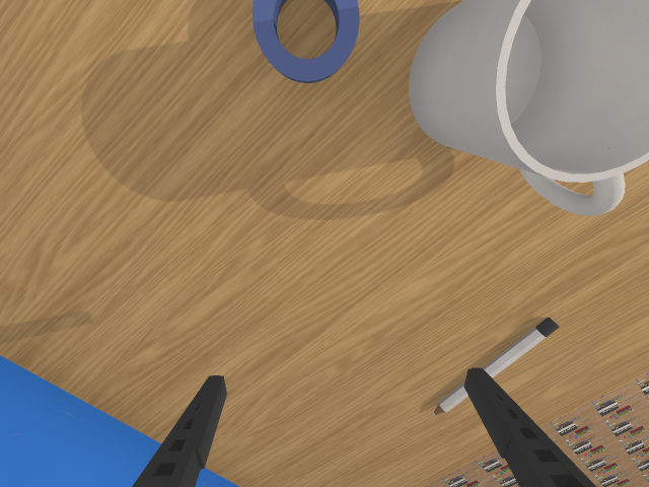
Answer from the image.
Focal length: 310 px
Query: Work out how far the surface at [525, 348] is from the camera's viewpoint. Reply in plain English.
Result: It's 25.8 centimetres away.
Query: which is nearer, the pencil near [501, 361] or the mug near [549, 88]
Reply in plain English.
Result: The mug is in front.
Query: If I'm looking through this camera, how far away is the surface at [344, 111]? Reply in plain English.
Result: 18.5 centimetres from the camera.
Query: The surface at [272, 76] — depth? Reply in plain English.
Result: Maybe 17.6 centimetres.
Query: If I'm looking through this camera, how far away is the surface at [543, 119]? Reply in plain English.
Result: 16.8 centimetres from the camera.
